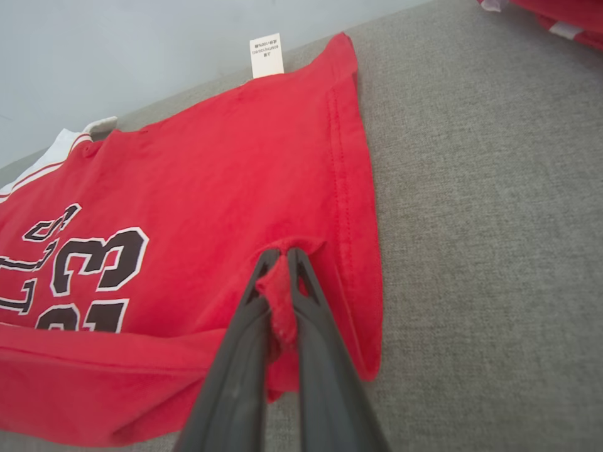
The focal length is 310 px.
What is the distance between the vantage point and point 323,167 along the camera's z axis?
0.484 ft

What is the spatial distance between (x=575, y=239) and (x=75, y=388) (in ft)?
0.68

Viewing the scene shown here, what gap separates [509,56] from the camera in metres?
0.16

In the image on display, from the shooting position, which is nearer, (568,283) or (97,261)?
(568,283)

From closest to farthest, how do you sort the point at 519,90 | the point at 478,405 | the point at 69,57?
1. the point at 478,405
2. the point at 519,90
3. the point at 69,57

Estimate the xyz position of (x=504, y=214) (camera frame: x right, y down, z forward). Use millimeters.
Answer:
(79, -4, 121)

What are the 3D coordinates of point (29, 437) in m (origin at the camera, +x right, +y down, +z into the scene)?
(-0.131, 0.102, 0.138)

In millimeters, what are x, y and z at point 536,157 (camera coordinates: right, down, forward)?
(98, -28, 129)

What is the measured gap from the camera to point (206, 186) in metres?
0.18

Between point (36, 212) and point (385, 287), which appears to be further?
point (36, 212)

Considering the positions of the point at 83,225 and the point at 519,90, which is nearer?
the point at 519,90

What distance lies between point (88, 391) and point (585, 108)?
0.25 meters

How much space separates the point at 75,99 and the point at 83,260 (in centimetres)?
45.3

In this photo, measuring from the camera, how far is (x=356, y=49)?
211 mm

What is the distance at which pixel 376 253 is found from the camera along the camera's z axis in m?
0.12

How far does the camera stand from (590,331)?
0.313 ft

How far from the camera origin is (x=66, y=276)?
0.17 meters

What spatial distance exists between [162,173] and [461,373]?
0.19 meters

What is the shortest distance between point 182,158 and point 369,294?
15.3cm

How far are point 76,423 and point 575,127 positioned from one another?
24.7 cm

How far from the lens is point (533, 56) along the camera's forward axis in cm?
15.8

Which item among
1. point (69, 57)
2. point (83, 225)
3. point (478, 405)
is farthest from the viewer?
point (69, 57)

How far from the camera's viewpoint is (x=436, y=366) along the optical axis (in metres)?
0.10
